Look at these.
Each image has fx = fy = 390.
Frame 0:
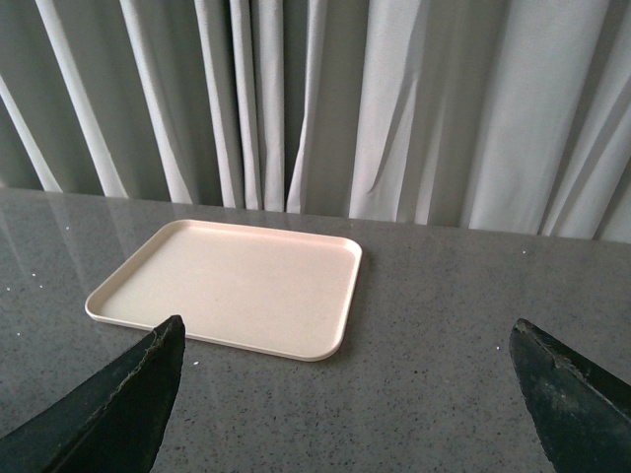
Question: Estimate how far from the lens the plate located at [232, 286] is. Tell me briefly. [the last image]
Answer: Looking through the camera, the plate located at [232, 286] is about 496 mm away.

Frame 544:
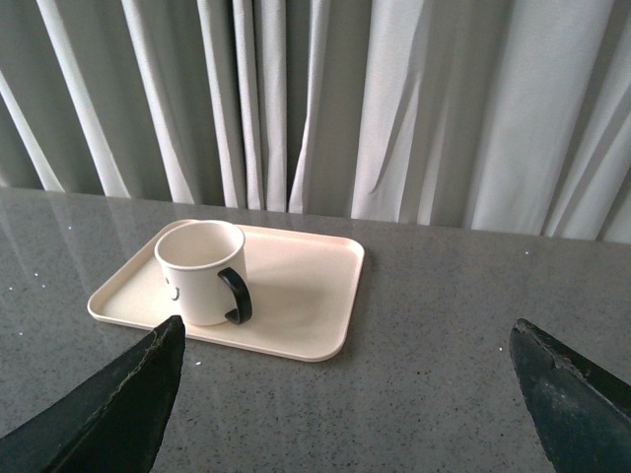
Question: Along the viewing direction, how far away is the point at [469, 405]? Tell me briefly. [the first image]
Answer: Looking through the camera, the point at [469, 405] is about 351 mm away.

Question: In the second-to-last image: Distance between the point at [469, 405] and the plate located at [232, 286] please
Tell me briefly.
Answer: The distance separating the point at [469, 405] and the plate located at [232, 286] is roughly 298 mm.

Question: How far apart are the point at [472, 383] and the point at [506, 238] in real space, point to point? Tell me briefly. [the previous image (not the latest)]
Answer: Straight-line distance, the point at [472, 383] to the point at [506, 238]: 292 mm.

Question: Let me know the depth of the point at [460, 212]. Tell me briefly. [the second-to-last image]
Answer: The point at [460, 212] is at a depth of 622 mm.

